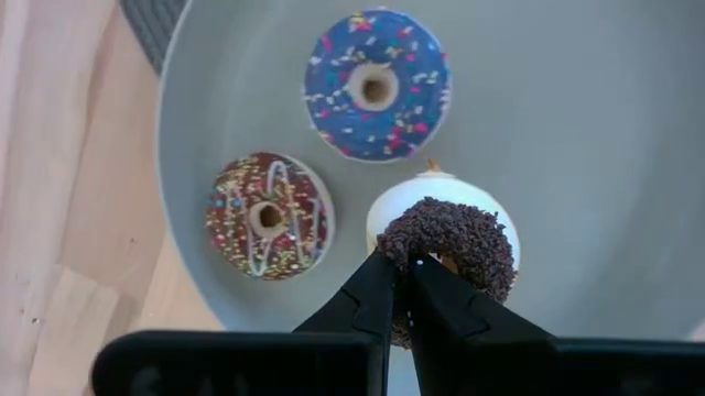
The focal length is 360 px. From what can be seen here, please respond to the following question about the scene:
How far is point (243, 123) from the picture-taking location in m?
0.14

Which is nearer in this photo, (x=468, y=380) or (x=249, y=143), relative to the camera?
(x=468, y=380)

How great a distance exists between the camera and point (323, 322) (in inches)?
2.43

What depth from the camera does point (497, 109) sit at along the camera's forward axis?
12.7 centimetres

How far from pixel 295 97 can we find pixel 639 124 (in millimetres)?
121

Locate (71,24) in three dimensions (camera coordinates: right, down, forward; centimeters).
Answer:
(-11.5, -7.2, 14.2)

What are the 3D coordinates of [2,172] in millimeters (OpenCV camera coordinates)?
(-161, -14, 161)

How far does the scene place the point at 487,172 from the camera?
0.432 feet

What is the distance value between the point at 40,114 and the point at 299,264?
13.4 cm

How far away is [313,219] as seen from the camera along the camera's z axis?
124 millimetres

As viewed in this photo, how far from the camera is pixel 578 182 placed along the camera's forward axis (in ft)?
0.42

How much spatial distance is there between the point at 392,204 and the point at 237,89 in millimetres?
72

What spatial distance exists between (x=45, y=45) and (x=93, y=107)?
3.0 cm

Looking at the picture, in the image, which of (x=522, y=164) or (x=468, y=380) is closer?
(x=468, y=380)

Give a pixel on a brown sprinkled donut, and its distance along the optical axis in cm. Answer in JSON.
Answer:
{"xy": [270, 215], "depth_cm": 12.9}

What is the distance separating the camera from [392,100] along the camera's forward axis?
0.11 m

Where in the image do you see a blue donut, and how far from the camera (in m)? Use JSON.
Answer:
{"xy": [377, 85], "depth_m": 0.114}

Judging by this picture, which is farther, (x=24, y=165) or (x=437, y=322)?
(x=24, y=165)

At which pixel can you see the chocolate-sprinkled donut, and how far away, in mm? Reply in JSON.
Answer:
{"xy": [451, 248], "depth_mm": 106}

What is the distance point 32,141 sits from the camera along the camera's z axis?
0.16 m
